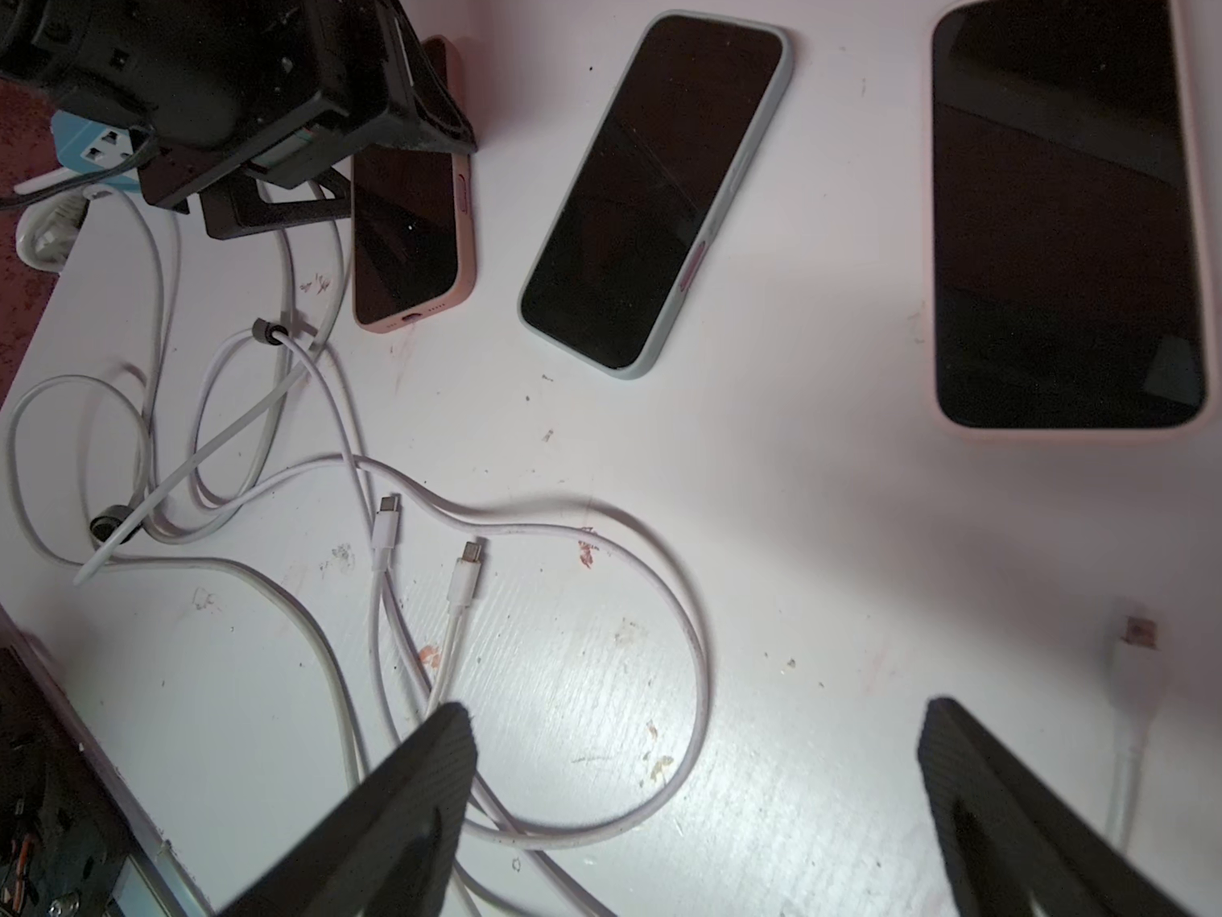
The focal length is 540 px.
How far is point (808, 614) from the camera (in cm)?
19.1
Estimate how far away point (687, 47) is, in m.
0.24
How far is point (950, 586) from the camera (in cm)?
17.7
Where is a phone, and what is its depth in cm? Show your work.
Location: (679, 134)
Endpoints: (575, 353), (733, 18)
Apparent size = √((733 − 575)² + (353 − 18)²) = 370 px
True size ≈ 15.3 cm
Depth = focal length × true size / apparent size = 540 × 15.3 / 370 = 22.3 cm
